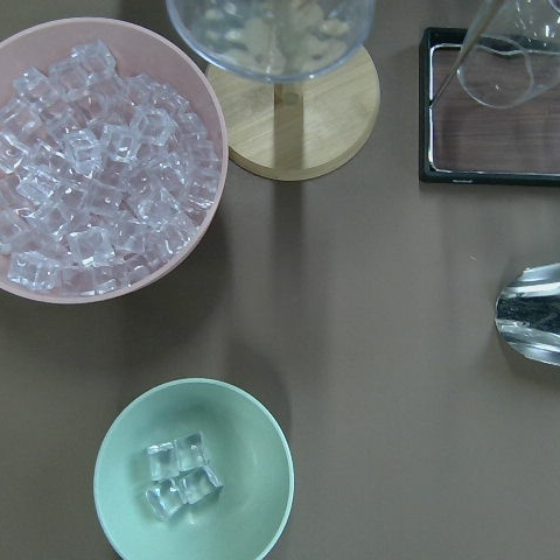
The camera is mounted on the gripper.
How wide should I open the fingers to get around the ice at (x=163, y=496)? In centimetres, please. 2.2 cm
Checking: how far is the bowl at (x=239, y=525) from my camera right now? In centimetres, please. 40.3 cm
What's the distance from my viewpoint to the wooden stand? In centimetres, please. 45.0 cm
